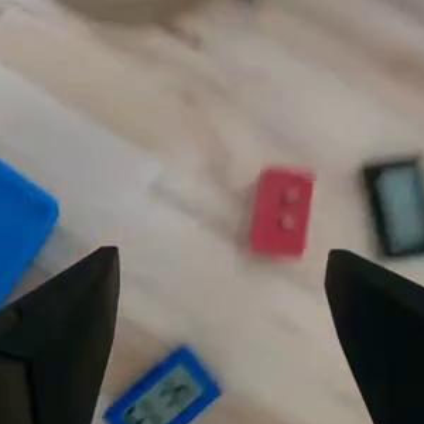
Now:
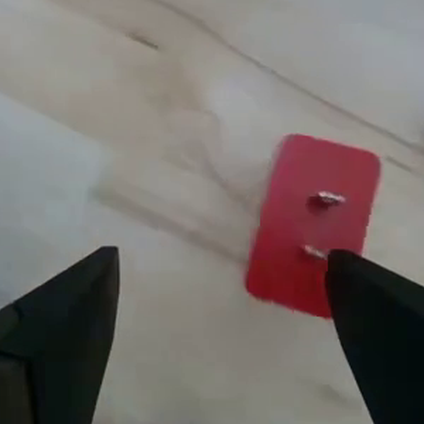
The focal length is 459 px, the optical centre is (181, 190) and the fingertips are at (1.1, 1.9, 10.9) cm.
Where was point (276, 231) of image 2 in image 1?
[262, 215]
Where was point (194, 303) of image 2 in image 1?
[207, 261]
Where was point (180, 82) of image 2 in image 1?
[206, 126]
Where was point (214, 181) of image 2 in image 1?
[223, 189]
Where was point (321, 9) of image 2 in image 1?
[294, 90]
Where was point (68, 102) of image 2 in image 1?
[137, 130]
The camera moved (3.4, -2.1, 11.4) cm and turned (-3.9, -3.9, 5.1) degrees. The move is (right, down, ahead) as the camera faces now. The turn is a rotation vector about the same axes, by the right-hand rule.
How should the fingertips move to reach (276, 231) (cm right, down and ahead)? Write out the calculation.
Match in image 1: (262, 215)
Lens distortion: small
Without the rotation = (262, 215) rotated by (3.9, 3.9, -5.1) degrees = (295, 175)
Shift in y = 175 - 231 = -56 px
Pixels from centre = 175 - 190 = -15 px
Depth = (focal length · move down - pixels from centre · move ahead) / shift = (459 · (-2.1) - (-15) · 11.4) / (-56) = (-963.9 - (-171)) / (-56) = -792.9 / (-56) = 14.2 cm
Right of the camera = (x - centre x) · depth / focal length = (276 - 181) · 14.2 / 459 = 2.9 cm
Down from the camera = (y - centre y) · depth / focal length = (231 - 190) · 14.2 / 459 = 1.3 cm
Offset = (right, down, depth) - fingertips = (2.9, 1.3, 14.2) - (1.1, 1.9, 10.9) = (1.8, -0.6, 3.3) cm
Would closing now pinch that exact spot? no
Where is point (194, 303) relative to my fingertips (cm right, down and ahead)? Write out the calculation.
Match in image 1: (207, 261)
Lens distortion: small
Without the rotation = (207, 261) rotated by (3.9, 3.9, -5.1) degrees = (243, 226)
Shift in y = 226 - 303 = -77 px
Pixels from centre = 226 - 190 = 36 px
Depth = (focal length · move down - pixels from centre · move ahead) / shift = (459 · (-2.1) - 36 · 11.4) / (-77) = (-963.9 - 410.4) / (-77) = -1374.3 / (-77) = 17.8 cm
Right of the camera = (x - centre x) · depth / focal length = (194 - 181) · 17.8 / 459 = 0.5 cm
Down from the camera = (y - centre y) · depth / focal length = (303 - 190) · 17.8 / 459 = 4.4 cm
Offset = (right, down, depth) - fingertips = (0.5, 4.4, 17.8) - (1.1, 1.9, 10.9) = (-0.6, 2.5, 6.9) cm
Would closing now pinch that exact spot? no
